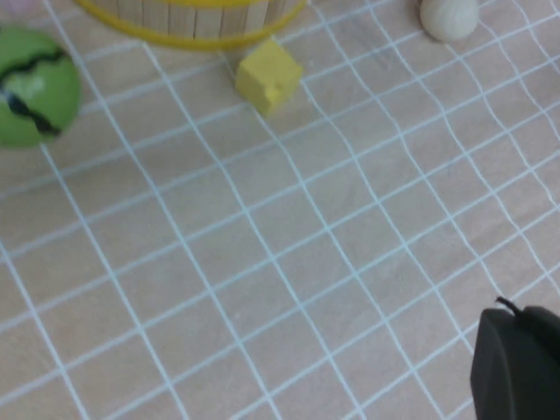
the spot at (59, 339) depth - 319 millimeters
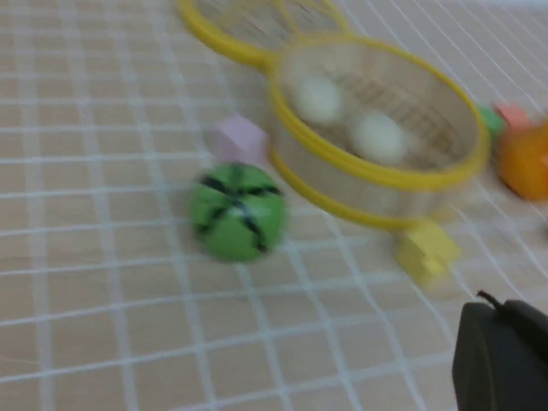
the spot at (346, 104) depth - 566 millimeters
